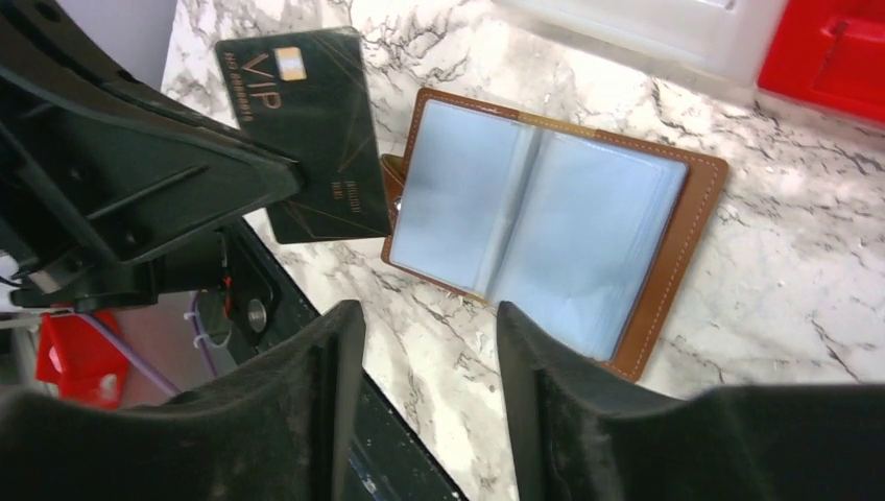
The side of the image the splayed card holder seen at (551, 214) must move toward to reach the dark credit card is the left.
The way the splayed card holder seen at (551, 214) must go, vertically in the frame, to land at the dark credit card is up.
